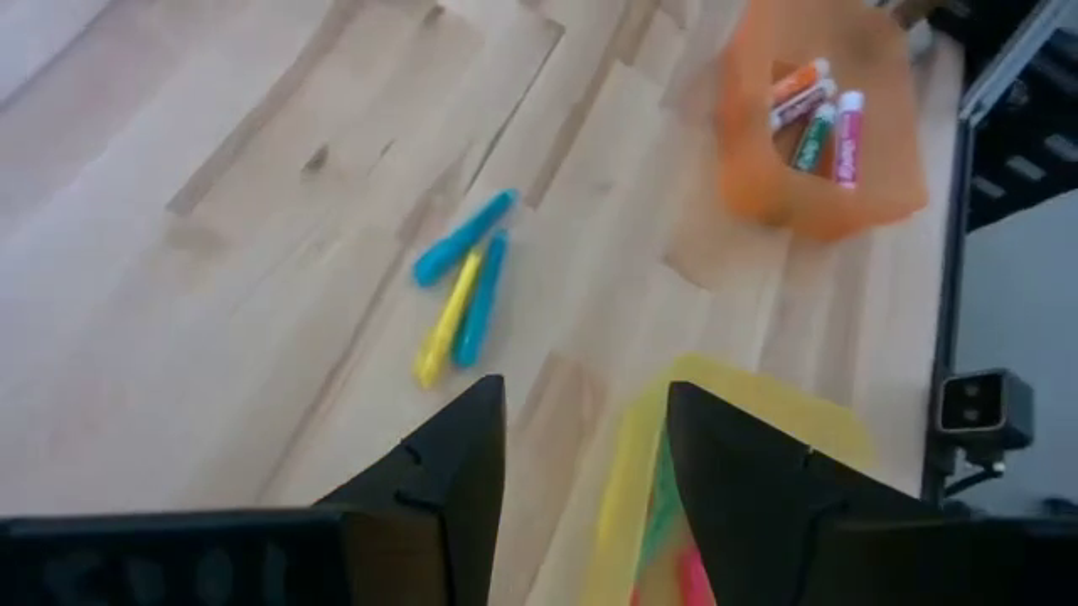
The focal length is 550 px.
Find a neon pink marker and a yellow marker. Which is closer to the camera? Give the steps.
Neon pink marker: at (851, 101), depth ≈ 44.3 cm
Yellow marker: at (432, 356), depth ≈ 29.7 cm
Compare the depths: 29.7 < 44.3
Answer: yellow marker
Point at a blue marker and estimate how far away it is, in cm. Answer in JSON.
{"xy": [443, 255], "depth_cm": 31.6}
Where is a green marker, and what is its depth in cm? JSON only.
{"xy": [811, 148], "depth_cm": 42.6}
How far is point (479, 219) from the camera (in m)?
0.33
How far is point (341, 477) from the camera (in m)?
0.27
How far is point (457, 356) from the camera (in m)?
0.30
